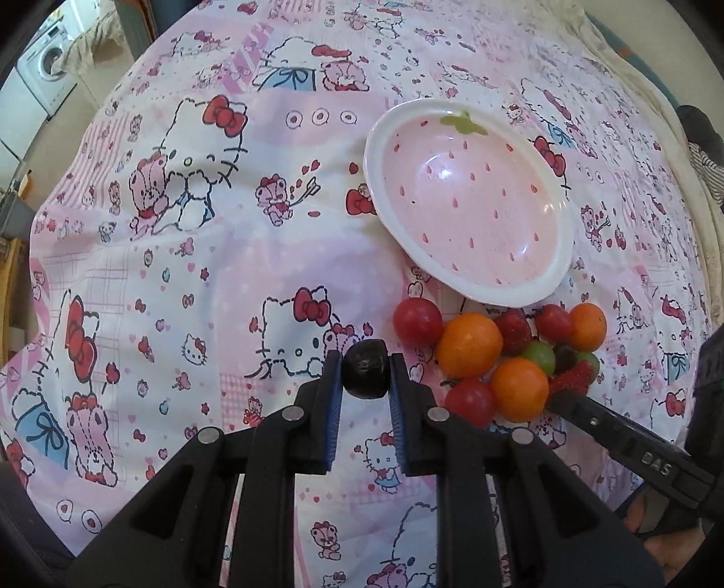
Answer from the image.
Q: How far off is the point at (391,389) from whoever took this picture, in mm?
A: 99 millimetres.
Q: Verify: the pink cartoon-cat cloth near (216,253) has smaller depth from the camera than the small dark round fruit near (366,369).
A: No.
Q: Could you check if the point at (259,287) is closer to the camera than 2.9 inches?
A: No.
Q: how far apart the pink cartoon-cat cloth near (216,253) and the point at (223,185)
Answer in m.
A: 0.064 metres.
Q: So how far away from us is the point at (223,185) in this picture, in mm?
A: 179 millimetres.
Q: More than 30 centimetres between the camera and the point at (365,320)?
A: No.
